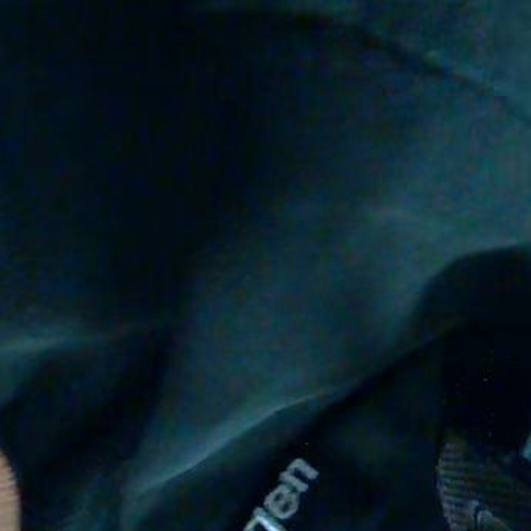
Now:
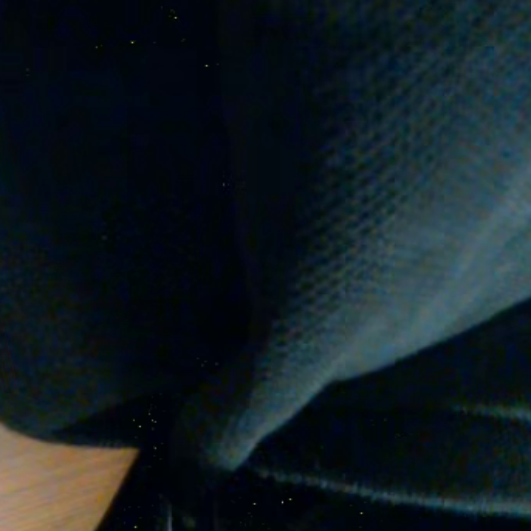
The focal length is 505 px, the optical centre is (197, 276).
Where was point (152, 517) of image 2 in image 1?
on the gripper
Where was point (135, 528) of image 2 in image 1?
on the gripper
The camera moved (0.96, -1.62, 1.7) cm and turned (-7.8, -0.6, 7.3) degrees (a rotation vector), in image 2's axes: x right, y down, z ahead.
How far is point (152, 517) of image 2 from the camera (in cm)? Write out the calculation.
In image 1: it moves with the camera, so can't triangulate
Estimated depth ≈ 6.3 cm
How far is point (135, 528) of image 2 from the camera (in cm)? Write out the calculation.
In image 1: it moves with the camera, so can't triangulate
Estimated depth ≈ 6.0 cm
